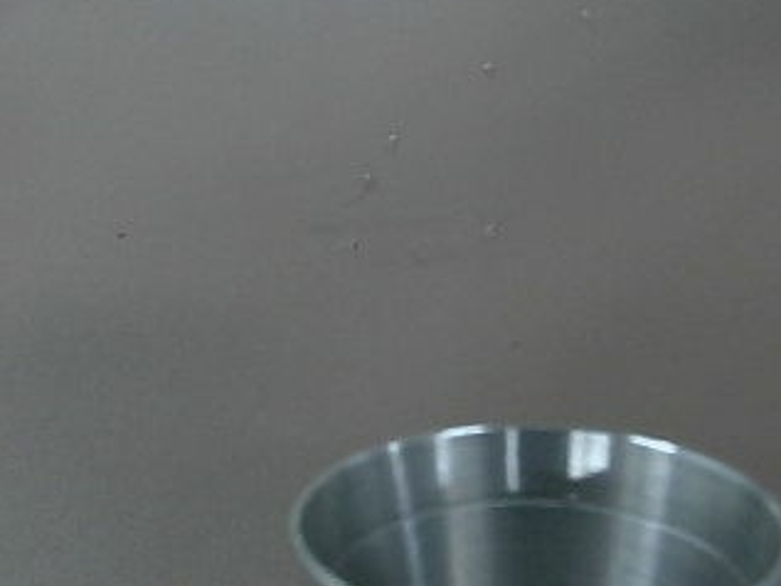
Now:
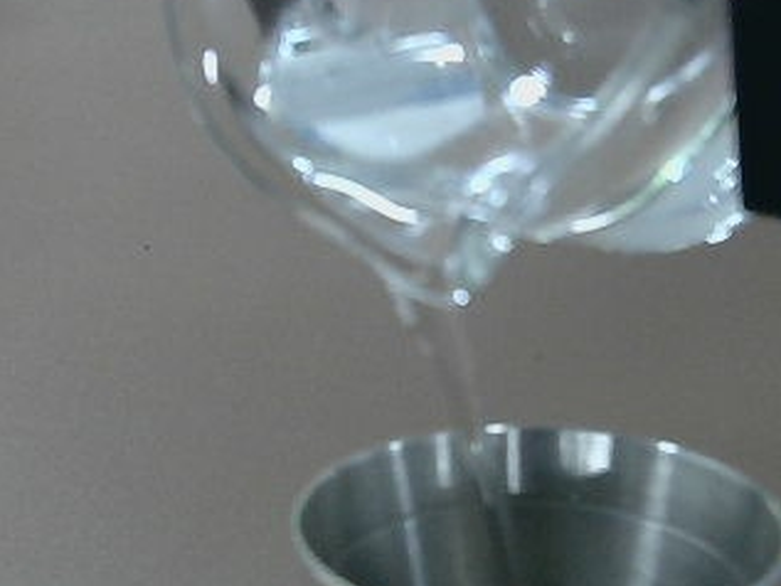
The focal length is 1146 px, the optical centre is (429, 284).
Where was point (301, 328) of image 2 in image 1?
[277, 314]
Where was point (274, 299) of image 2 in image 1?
[250, 285]
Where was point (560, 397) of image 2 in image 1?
[537, 382]
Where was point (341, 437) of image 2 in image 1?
[316, 422]
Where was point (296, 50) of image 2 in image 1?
moved
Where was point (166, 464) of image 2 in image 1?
[140, 451]
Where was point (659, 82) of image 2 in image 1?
moved
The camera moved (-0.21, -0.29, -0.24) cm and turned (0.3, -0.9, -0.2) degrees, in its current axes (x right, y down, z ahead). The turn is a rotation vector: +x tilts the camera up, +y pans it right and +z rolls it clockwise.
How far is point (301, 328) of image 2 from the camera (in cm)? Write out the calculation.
Same point in image 1: (277, 314)
Lens distortion: small
Without the rotation = (277, 314) rotated by (-0.3, 0.9, 0.2) degrees = (295, 319)
Shift in y = 319 − 328 = -9 px, too small to triangulate
Estimated depth ≈ 40.4 cm
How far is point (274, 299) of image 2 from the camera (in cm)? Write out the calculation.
Same point in image 1: (250, 285)
Lens distortion: small
Without the rotation = (250, 285) rotated by (-0.3, 0.9, 0.2) degrees = (268, 290)
Shift in y = 290 − 299 = -9 px, too small to triangulate
Estimated depth ≈ 41.7 cm
